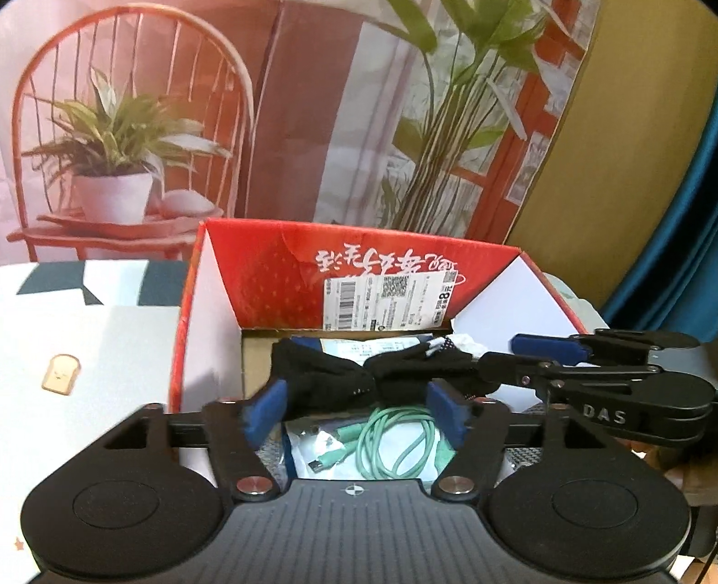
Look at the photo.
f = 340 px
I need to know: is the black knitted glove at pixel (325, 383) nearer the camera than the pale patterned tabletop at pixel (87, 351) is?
yep

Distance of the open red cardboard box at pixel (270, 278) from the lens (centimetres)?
27.7 centimetres

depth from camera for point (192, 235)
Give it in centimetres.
50.2 centimetres

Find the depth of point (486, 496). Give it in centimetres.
5.5 centimetres

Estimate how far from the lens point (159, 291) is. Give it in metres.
0.338 metres

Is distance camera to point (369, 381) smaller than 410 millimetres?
yep

